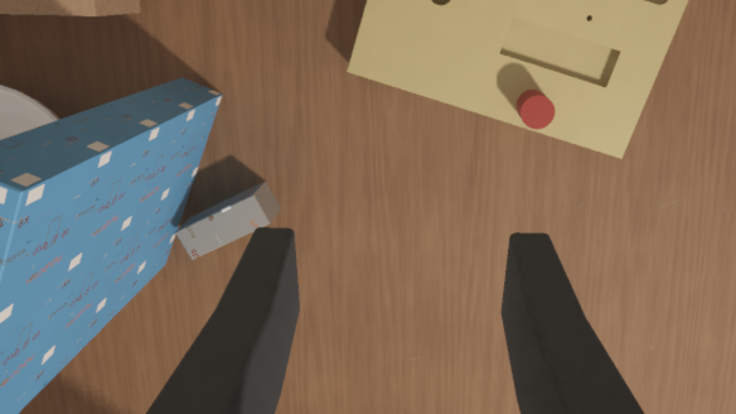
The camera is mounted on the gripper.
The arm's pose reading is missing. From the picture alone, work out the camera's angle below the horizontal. 71 deg
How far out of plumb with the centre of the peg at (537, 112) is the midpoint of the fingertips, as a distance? 0.076 m
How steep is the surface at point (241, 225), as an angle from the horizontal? 0 deg
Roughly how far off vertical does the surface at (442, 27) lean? 90 deg
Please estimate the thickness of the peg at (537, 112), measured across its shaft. 0.023 m
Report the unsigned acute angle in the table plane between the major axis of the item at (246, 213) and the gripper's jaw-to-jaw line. 27 deg
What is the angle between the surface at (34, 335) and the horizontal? 90 deg
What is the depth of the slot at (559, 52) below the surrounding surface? 0.008 m
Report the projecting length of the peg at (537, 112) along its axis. 0.028 m
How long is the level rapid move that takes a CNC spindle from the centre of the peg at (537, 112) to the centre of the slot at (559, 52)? 0.040 m
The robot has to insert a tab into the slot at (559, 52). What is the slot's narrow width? 0.026 m
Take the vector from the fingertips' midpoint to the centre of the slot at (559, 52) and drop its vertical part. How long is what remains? 0.094 m
